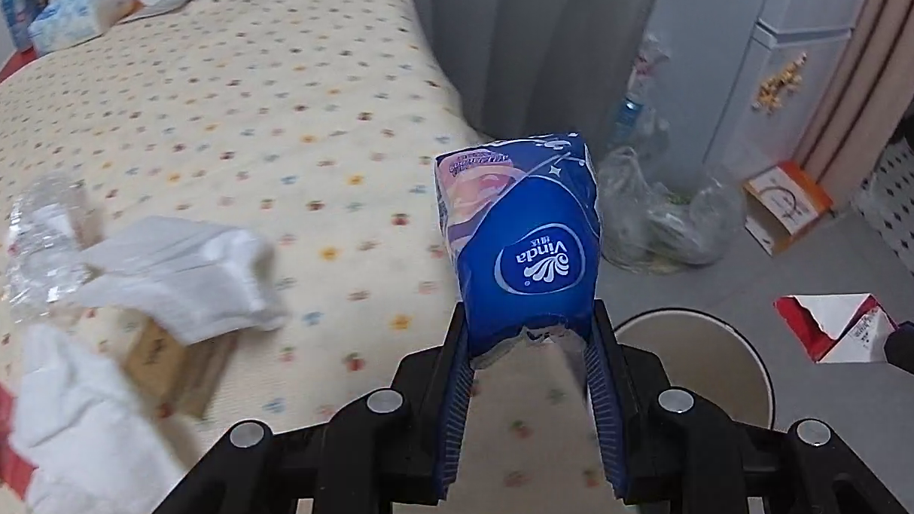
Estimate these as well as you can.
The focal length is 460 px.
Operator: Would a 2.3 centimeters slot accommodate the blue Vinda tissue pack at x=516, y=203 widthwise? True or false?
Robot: false
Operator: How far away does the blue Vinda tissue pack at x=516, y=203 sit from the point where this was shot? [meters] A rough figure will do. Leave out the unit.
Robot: 0.12
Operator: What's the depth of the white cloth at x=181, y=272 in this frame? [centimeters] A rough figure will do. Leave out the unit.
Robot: 14
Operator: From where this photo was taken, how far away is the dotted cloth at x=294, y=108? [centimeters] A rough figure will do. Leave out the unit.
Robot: 27
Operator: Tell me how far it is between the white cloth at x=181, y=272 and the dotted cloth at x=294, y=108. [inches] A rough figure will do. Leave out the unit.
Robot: 6
